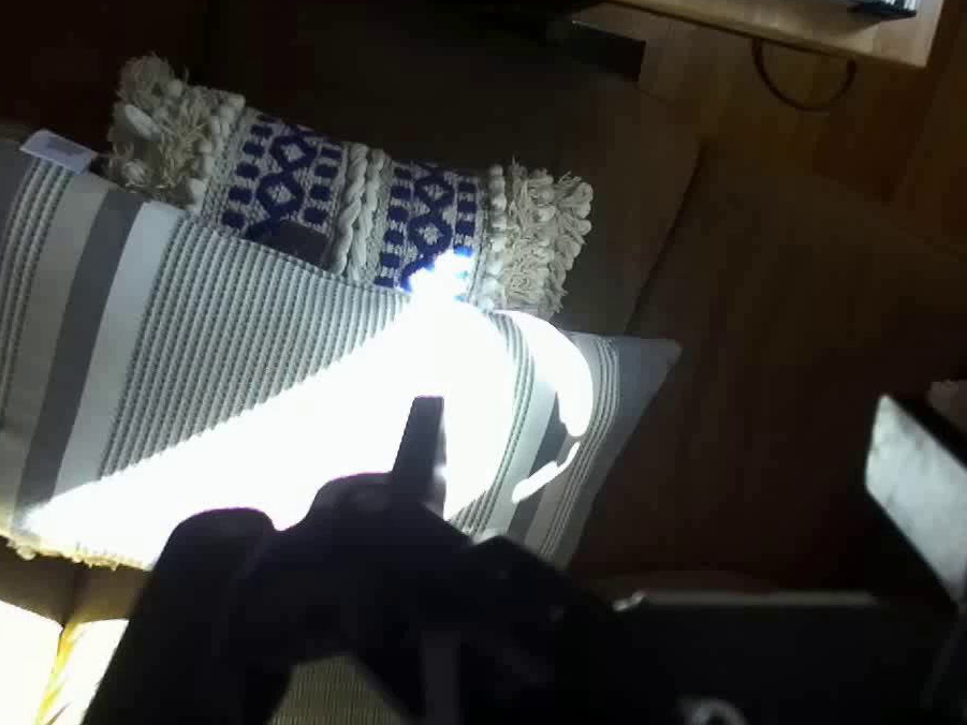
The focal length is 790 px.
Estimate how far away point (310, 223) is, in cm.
70.3
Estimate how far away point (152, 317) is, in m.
0.55
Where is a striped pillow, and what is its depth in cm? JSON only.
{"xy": [147, 378], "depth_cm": 56.5}
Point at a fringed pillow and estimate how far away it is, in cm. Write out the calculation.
Location: (367, 213)
Edges: (110, 128), (574, 259)
Apparent size = √((574 − 110)² + (259 − 128)²) = 482 px
Physical size ≈ 44.3 cm
Distance from the camera = focal length × physical size / apparent size = 790 × 44.3 / 482 = 72.6 cm
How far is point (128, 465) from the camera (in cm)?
58.7
